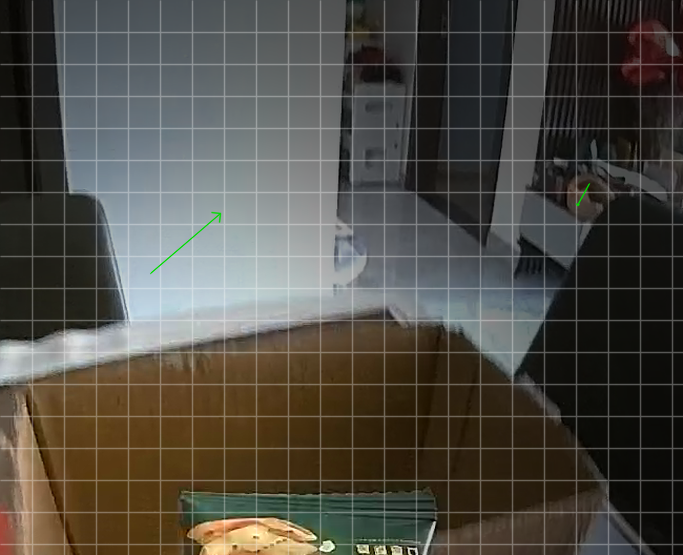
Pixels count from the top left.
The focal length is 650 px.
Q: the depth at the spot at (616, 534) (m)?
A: Roughly 0.41 m.
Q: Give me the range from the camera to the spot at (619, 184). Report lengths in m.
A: Depth: 2.31 m.
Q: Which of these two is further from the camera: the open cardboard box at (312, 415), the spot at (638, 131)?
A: The spot at (638, 131).
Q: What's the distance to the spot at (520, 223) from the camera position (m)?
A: 2.59 m from the camera.
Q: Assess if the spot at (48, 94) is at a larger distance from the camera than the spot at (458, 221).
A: No
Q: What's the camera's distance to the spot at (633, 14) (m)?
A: About 2.33 m from the camera.
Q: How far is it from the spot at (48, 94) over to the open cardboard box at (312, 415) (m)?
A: Best guess: 1.10 m.
